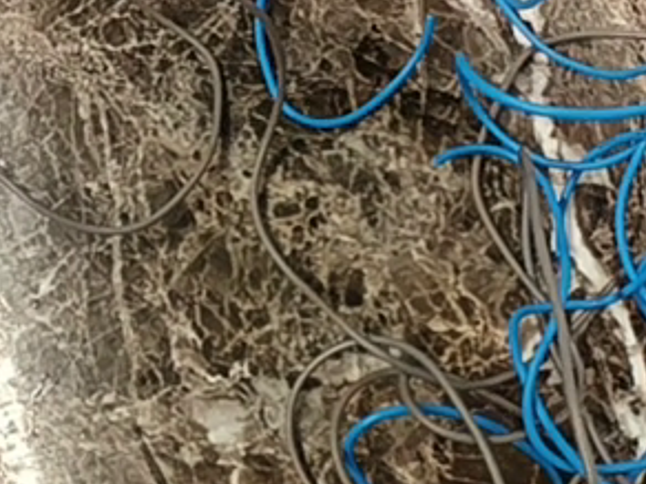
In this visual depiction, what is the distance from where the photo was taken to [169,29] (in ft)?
0.57

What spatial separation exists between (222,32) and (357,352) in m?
0.08

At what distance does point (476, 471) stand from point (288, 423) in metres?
0.04

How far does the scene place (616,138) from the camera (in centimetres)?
16.2

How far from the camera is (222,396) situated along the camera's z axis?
0.516ft

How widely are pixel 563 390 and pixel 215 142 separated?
93mm

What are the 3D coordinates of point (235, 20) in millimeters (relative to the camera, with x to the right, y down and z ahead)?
(-21, -52, 174)

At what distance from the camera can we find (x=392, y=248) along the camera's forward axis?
0.16 meters

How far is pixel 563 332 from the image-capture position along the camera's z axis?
0.15 meters

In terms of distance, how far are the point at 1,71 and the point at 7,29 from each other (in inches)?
0.46

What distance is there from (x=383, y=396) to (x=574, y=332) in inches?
1.68

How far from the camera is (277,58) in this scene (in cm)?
17.1

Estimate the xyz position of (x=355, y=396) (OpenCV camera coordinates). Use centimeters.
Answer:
(0.7, 3.2, 15.5)

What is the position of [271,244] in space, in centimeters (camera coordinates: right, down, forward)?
(-1.1, 0.0, 16.2)

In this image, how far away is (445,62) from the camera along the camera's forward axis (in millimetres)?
168

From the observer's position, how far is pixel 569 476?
0.487ft

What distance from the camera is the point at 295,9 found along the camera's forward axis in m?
0.17

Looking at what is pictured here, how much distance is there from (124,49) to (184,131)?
1.07 inches
